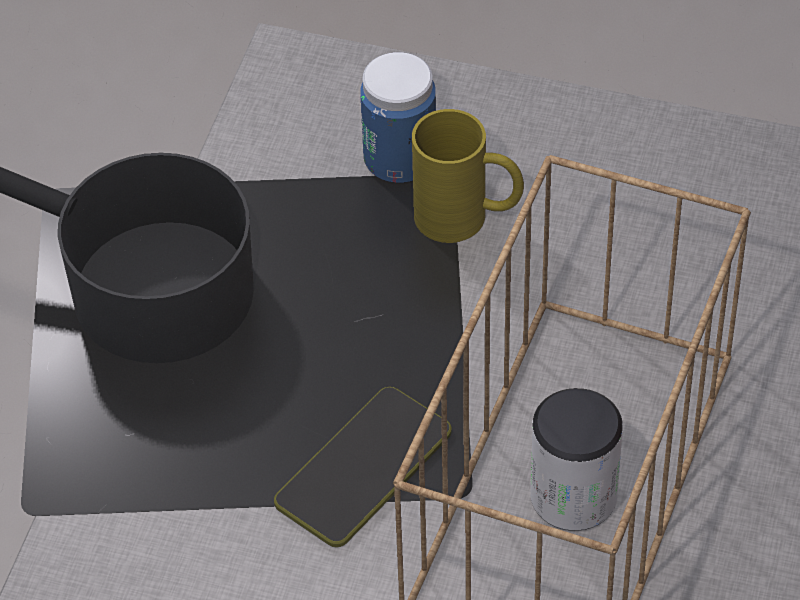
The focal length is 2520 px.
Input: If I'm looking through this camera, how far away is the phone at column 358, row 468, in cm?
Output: around 217cm
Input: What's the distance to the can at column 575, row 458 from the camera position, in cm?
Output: around 205cm
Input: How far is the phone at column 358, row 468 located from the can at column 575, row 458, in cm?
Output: around 21cm
